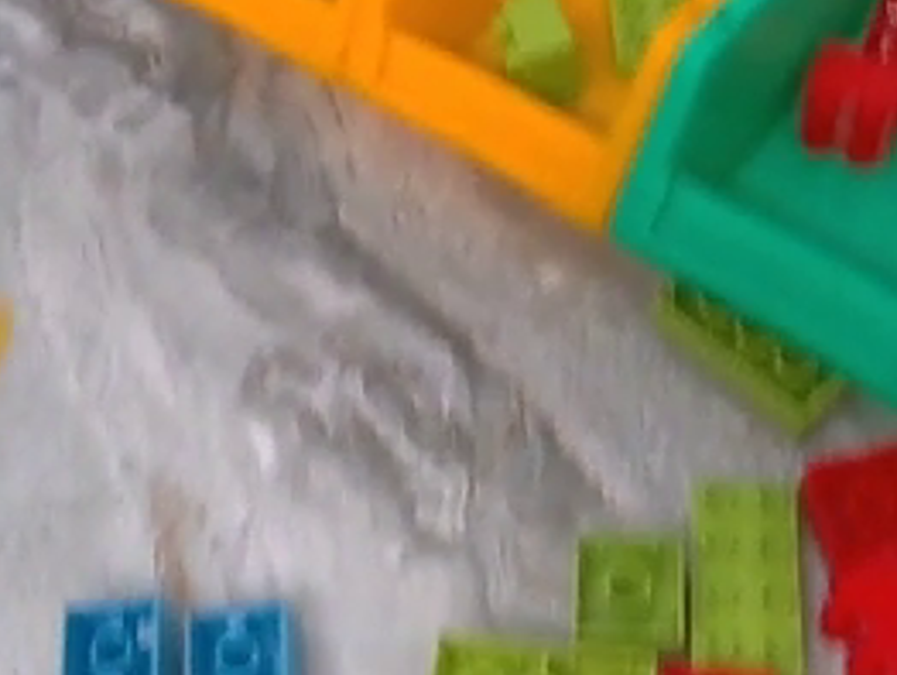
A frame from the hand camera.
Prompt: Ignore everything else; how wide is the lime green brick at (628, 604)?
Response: Around 3.2 centimeters, I'd say.

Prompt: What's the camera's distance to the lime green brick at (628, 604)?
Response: Somewhere near 38.6 centimeters.

